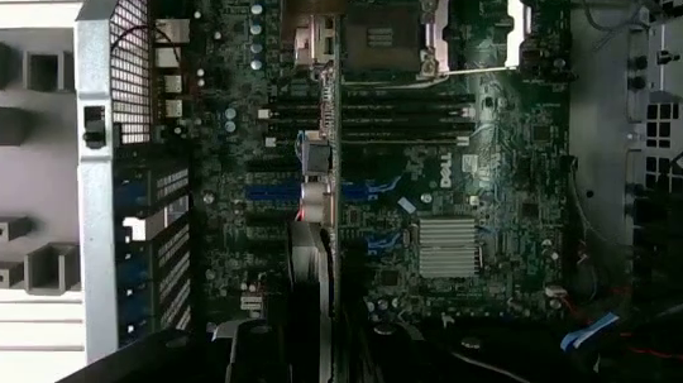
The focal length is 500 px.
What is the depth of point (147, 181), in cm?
27.2
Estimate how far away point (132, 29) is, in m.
0.280
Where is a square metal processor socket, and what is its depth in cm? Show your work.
Location: (381, 33)
Endpoints: (382, 5), (382, 70)
Apparent size = 70 − 5 = 65 px
Actual size ≈ 4.8 cm
Distance from the camera = focal length × actual size ÷ apparent size = 500 × 4.8 ÷ 65 = 36.9 cm
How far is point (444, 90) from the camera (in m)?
0.372
